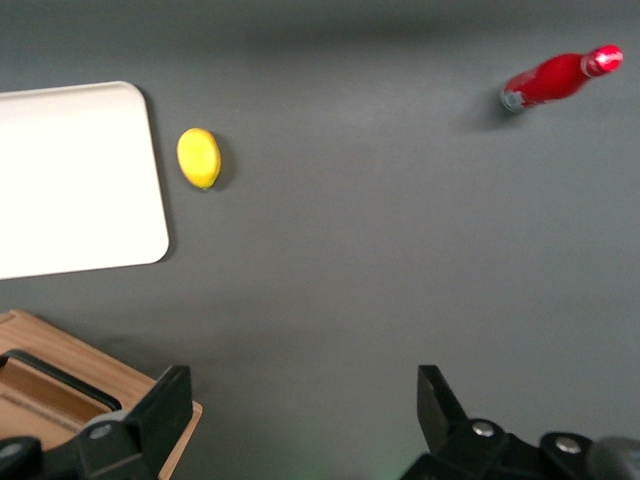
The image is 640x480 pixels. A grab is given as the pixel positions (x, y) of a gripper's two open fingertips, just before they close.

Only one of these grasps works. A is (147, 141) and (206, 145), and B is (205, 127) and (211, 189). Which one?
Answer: B

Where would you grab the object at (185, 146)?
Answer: [[175, 164], [233, 161]]

